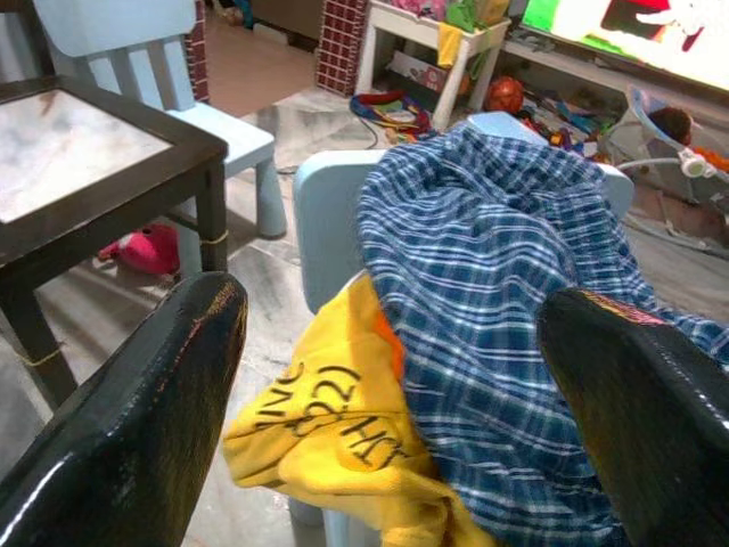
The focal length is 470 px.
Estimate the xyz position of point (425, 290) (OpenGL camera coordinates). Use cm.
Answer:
(3.2, -1.0, -26.4)

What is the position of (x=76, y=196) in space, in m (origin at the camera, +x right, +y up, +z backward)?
(-0.393, 0.103, -0.628)

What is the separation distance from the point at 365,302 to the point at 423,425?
9.3 cm

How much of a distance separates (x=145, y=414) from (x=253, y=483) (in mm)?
272

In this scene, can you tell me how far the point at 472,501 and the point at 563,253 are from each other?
145mm

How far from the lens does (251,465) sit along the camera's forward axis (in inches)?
11.43

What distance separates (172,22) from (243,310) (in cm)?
116.9

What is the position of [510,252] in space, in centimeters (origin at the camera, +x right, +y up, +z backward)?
(8.1, 1.1, -26.4)

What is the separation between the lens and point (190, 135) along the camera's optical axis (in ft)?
2.60

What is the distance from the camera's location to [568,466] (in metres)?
0.22

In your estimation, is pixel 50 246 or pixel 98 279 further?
pixel 98 279

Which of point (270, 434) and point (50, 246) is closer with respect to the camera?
point (270, 434)

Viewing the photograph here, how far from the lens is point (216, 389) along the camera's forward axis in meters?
0.08

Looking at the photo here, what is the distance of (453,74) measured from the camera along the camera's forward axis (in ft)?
5.96

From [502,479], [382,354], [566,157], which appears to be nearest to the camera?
[502,479]

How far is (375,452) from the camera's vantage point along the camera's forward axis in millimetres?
248

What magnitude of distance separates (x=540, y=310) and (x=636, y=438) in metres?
0.04

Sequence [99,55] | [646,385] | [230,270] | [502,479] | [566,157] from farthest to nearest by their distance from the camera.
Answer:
[230,270], [99,55], [566,157], [502,479], [646,385]

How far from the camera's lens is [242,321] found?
9.9cm

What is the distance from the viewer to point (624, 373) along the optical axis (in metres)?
0.07

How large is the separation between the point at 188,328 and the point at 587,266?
0.29m

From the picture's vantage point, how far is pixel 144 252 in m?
1.05

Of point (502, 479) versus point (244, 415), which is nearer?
point (502, 479)
